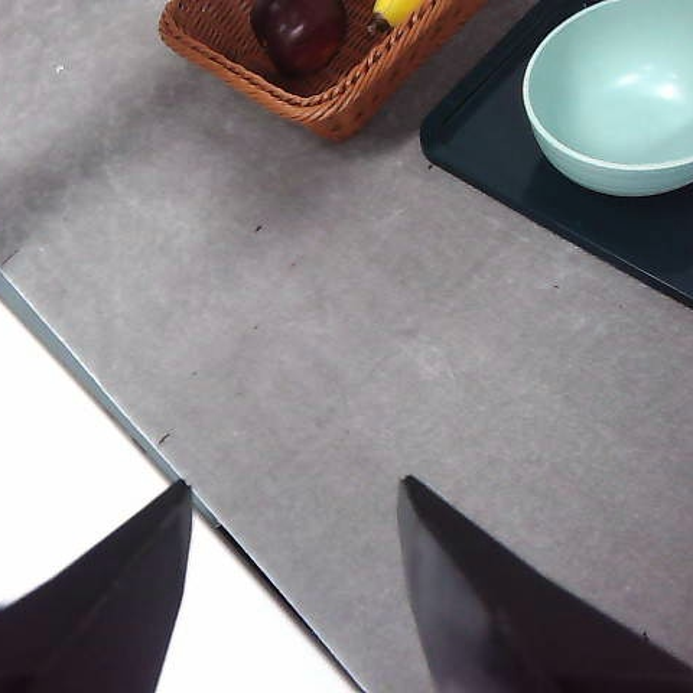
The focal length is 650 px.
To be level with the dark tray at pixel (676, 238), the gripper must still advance 25 cm.
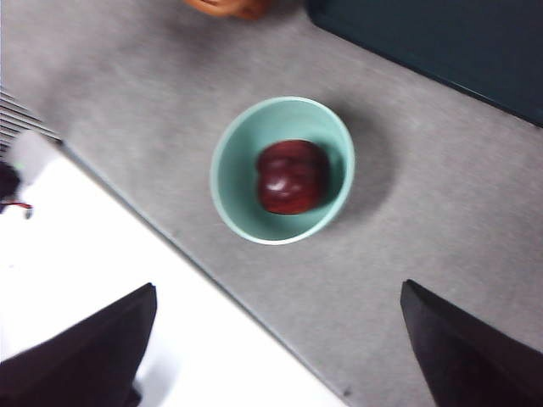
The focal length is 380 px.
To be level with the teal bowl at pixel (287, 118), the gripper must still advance 23 cm.
